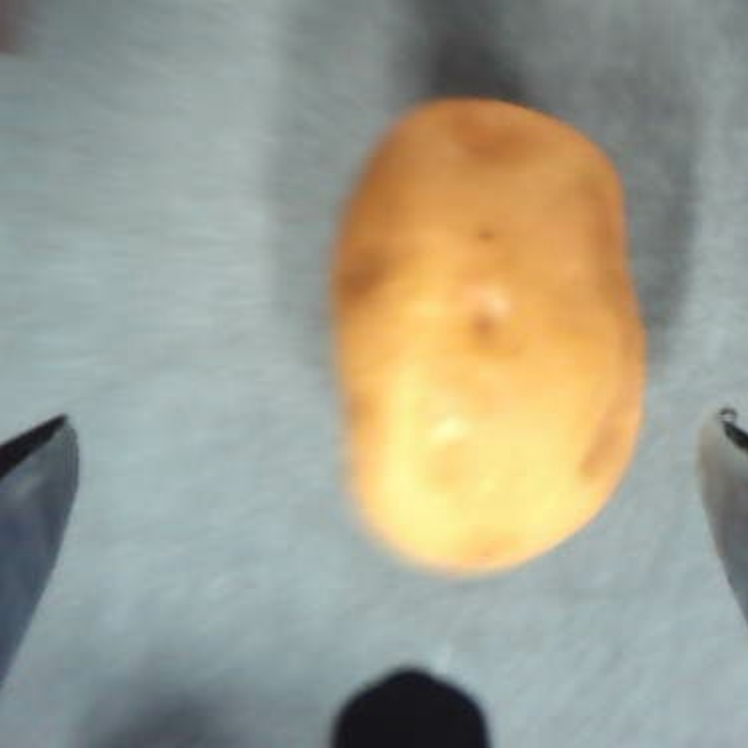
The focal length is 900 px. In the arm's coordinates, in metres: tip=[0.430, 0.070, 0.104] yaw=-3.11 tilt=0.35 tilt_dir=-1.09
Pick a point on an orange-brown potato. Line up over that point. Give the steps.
Orange-brown potato: at (487, 332)
Going straight down, the gripper lands at: (416, 410)
Offset right in the image ~ 0.012 m
Offset up in the image ~ 0.014 m
Image right, in the arm's axes = (cos(yaw), sin(yaw)) = (cos(-3.11), sin(-3.11)) = (-1.000, -0.032)
Image up, in the arm's axes = (-sin(yaw), cos(yaw)) = (0.032, -1.000)
Move = offset right * image right + offset up * image up = 0.012 * (-1.000, -0.032) + 0.014 * (0.032, -1.000) = (-0.012, -0.014) m
Target = tip + move = (0.430, 0.070) + (-0.012, -0.014) = (0.418, 0.056) m
Distance to move = sqrt((-0.012)**2 + (-0.014)**2) = 0.018 m
Already lined up (within 0.02 m)? 0.018 < 0.02, so yes
